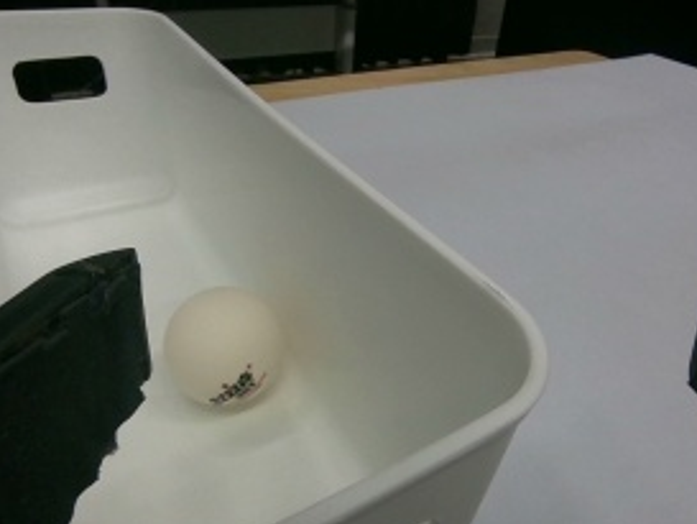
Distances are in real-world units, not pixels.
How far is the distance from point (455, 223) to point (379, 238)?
186mm

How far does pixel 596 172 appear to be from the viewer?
15.00 inches

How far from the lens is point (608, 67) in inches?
23.89

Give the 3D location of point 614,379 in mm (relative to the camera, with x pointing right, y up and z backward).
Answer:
(109, -48, -224)

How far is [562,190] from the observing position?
1.169 feet

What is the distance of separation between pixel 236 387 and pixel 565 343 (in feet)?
0.471

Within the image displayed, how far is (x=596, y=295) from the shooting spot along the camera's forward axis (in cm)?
26.8

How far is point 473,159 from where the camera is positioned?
0.387m

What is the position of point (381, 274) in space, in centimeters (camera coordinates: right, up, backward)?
(0.9, -0.3, -14.1)

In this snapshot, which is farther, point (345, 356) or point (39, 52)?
point (39, 52)

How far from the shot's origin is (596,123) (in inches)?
18.02

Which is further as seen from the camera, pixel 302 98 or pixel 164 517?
pixel 302 98

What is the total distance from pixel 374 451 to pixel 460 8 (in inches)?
86.92

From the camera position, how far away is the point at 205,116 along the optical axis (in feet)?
0.761

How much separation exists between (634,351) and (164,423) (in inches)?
7.65

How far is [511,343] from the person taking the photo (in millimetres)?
104

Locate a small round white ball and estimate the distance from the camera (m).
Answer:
(223, 346), 0.180 m

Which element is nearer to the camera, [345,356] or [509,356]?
[509,356]
